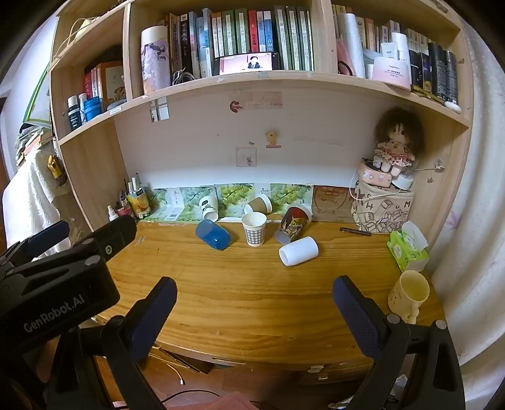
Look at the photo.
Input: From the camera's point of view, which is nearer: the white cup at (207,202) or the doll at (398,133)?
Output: The doll is closer to the camera.
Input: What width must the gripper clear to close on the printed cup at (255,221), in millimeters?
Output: Best guess: 58mm.
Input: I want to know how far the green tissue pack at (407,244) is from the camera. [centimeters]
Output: 42.7cm from the camera.
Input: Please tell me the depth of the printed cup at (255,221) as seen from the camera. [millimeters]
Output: The depth is 548mm.
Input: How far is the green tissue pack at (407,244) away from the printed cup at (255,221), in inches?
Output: Straight line: 17.9in.
